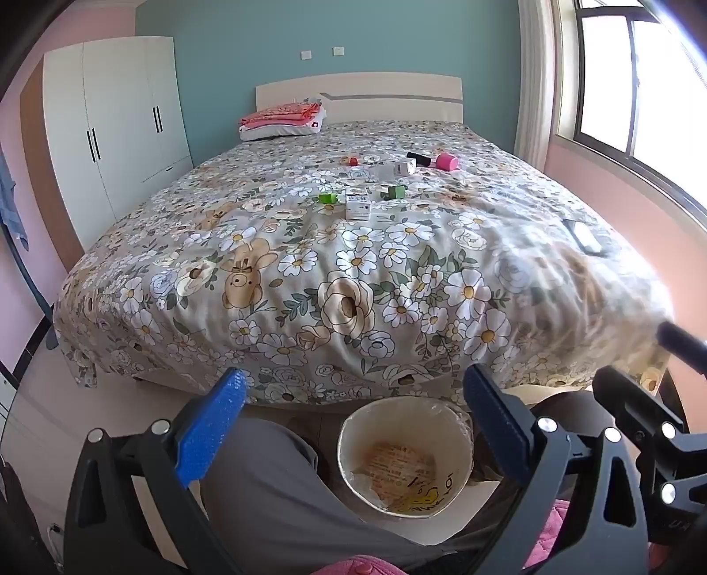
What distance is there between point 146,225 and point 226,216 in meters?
0.365

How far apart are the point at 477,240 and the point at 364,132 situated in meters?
1.539

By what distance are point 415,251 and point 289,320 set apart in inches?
8.65

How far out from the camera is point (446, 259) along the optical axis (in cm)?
39.7

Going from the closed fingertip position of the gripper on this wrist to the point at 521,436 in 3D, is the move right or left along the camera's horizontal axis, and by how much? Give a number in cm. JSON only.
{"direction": "right", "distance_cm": 4.9}

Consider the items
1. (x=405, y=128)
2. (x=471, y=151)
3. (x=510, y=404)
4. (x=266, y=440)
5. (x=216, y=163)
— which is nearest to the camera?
(x=510, y=404)

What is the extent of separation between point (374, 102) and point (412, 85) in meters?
0.365

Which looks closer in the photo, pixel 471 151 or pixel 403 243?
pixel 403 243

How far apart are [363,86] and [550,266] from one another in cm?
218.1

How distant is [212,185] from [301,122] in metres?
1.097

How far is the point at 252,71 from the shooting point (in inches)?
65.92

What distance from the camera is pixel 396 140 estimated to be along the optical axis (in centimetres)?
129.6

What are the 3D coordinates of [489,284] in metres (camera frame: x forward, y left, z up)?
(0.369, -0.197, 0.014)

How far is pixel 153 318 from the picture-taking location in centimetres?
38.4

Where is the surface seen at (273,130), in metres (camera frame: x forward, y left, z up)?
(1.667, 0.614, 1.202)

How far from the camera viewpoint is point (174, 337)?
0.397 meters

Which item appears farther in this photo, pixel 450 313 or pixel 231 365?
pixel 231 365

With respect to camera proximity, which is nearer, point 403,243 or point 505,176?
point 403,243

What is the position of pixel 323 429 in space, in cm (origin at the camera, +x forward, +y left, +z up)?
(70.7, 9.7, -39.0)

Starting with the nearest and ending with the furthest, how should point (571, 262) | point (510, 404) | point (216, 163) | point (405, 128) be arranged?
1. point (510, 404)
2. point (571, 262)
3. point (216, 163)
4. point (405, 128)

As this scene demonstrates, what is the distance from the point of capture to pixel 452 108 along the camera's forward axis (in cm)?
179.0

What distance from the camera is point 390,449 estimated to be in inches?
25.69

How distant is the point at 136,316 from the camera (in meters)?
0.382

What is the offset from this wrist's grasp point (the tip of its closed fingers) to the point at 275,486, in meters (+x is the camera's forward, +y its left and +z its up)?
(0.115, 0.095, -0.188)

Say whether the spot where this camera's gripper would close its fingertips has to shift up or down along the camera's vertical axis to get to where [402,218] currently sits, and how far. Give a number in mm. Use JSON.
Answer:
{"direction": "up", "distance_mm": 179}

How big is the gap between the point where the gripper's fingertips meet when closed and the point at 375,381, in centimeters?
32.3

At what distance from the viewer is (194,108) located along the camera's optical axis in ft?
6.085
